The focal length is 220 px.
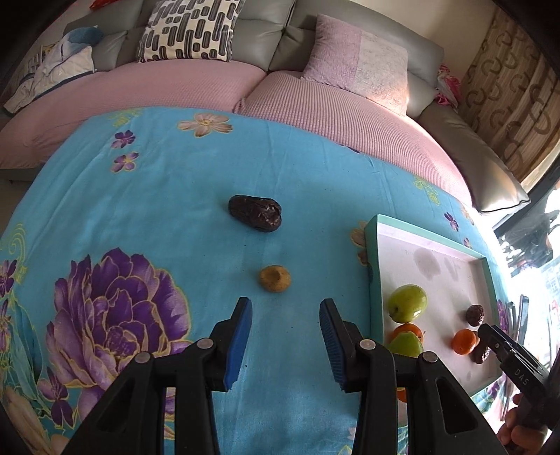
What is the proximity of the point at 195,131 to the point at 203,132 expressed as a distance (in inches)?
0.46

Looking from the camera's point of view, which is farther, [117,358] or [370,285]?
[370,285]

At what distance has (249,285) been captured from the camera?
0.605ft

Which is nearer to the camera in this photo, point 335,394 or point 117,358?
point 117,358

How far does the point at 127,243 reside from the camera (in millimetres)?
168

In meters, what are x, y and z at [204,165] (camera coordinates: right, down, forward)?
(-0.098, -0.101, 0.240)

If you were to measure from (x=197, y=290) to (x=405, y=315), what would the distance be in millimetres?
192

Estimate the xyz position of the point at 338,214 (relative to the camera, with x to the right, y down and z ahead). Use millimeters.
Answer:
(68, -41, 258)

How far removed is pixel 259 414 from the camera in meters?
0.13

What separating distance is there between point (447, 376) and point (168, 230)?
230 mm

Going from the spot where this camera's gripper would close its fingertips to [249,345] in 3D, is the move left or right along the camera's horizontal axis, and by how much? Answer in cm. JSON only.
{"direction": "left", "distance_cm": 2.8}

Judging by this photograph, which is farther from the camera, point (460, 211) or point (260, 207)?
point (460, 211)

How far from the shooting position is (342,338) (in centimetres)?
8.0

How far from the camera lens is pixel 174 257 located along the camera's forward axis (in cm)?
17.8

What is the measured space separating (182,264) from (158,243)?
0.110ft

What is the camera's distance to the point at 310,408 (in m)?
0.14

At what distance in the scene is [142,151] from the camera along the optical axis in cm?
22.7

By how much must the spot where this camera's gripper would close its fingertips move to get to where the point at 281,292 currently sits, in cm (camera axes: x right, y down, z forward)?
(-0.2, 0.6, 5.8)

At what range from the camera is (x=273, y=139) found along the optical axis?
299 millimetres

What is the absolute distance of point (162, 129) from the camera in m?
0.26

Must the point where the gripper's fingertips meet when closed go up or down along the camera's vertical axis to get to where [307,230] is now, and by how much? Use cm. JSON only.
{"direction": "up", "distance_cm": 5.3}

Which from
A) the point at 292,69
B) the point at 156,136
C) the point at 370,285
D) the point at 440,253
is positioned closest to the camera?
the point at 370,285

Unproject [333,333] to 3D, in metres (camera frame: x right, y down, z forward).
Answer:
(0.021, 0.037, 0.086)

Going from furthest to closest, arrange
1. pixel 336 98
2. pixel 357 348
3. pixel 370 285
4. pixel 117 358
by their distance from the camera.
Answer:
pixel 336 98 → pixel 370 285 → pixel 117 358 → pixel 357 348

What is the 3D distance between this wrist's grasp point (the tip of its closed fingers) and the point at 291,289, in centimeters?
6.3

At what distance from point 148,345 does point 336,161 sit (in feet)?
1.10

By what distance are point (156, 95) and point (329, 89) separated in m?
0.49
